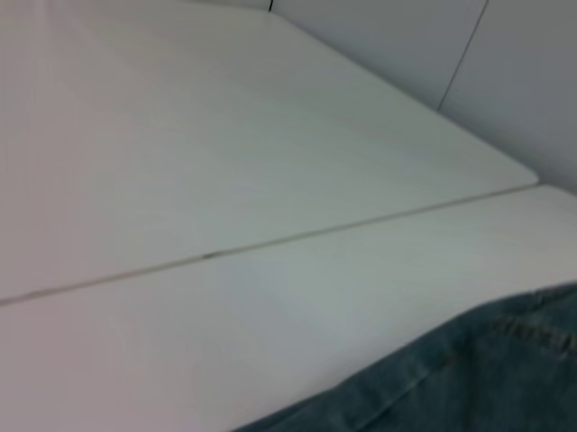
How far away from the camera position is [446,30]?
28.66 inches

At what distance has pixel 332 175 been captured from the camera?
506mm

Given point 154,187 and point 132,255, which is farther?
point 154,187

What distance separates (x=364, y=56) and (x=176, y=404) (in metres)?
0.69

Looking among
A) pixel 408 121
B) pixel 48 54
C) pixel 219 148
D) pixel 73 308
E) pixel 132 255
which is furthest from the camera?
pixel 408 121

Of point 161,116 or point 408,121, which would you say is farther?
point 408,121

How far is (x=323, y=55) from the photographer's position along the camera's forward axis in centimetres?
82.9

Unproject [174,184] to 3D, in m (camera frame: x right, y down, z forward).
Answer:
(-0.083, -0.026, 0.421)

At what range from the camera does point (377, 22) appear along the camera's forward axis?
31.92 inches

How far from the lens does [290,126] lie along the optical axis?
575 mm

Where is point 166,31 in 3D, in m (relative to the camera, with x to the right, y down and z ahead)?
(-0.152, -0.244, 0.721)

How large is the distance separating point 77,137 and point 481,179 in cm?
40.2

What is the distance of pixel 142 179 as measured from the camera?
0.41 meters

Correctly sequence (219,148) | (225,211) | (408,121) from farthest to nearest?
1. (408,121)
2. (219,148)
3. (225,211)

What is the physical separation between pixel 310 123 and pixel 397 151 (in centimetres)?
9.8

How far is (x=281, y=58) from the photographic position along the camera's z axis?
763mm

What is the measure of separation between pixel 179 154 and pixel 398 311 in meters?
0.22

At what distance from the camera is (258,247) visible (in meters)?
0.38

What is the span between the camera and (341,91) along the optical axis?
27.97 inches

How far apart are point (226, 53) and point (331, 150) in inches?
9.93

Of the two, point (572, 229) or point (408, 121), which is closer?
point (572, 229)

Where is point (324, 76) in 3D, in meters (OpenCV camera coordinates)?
(0.056, -0.191, 0.742)

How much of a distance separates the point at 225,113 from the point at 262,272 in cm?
24.8
